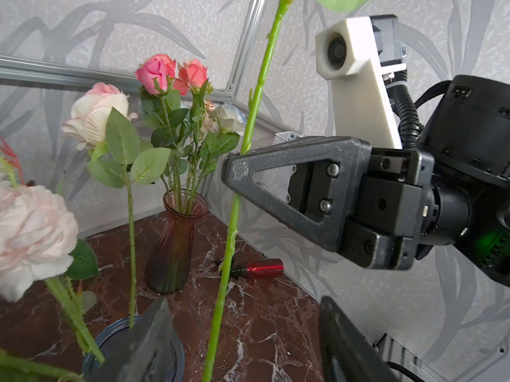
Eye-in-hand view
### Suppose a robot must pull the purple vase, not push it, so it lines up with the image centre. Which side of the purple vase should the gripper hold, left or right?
right

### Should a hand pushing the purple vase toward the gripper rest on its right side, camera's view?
no

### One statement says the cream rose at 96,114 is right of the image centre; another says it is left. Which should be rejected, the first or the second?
the first

